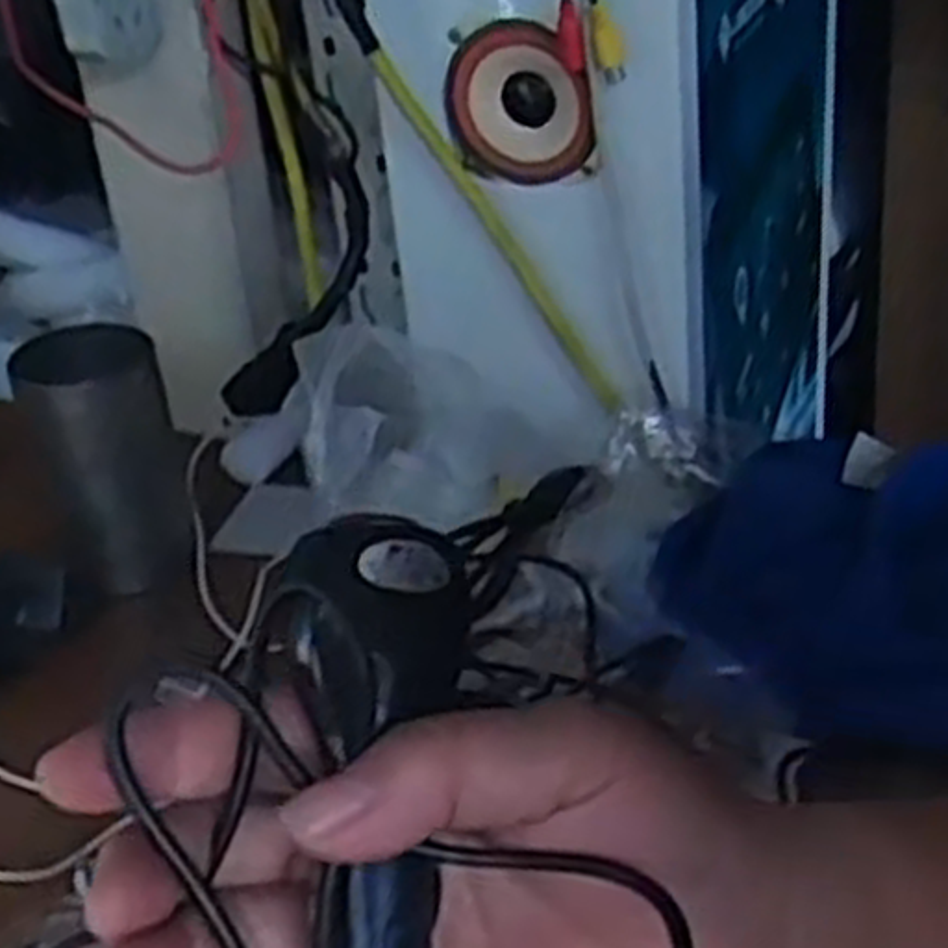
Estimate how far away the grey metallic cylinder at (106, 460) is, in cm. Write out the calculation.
Edge pixels: (71, 326), (139, 594)
True span ≈ 13.2 cm
Apparent span = √((139 − 71)² + (594 − 326)²) = 276 px
Focal length ≈ 1460 px
Distance = focal length × true span ÷ apparent span = 1460 × 13.2 ÷ 276 = 69.8 cm
